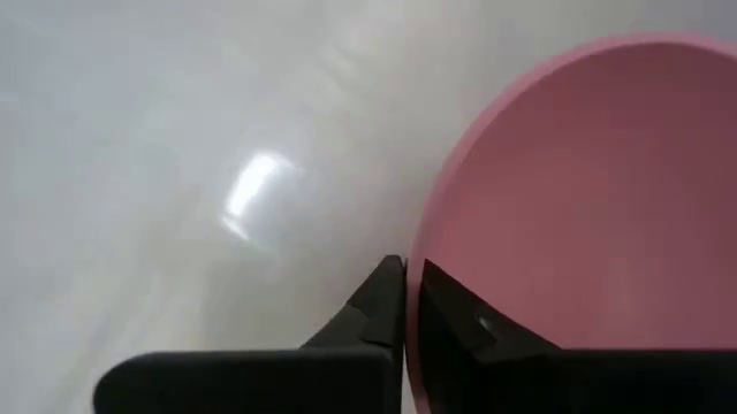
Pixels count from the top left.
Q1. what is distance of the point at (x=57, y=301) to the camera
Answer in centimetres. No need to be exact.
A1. 13 cm

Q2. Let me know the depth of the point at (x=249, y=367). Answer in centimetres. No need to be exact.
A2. 3 cm

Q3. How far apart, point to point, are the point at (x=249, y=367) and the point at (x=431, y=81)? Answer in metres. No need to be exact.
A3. 0.16 m

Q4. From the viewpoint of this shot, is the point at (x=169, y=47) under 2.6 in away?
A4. no

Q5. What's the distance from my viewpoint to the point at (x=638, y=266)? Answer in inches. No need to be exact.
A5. 5 in

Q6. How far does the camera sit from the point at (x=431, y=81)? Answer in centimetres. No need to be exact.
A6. 17 cm

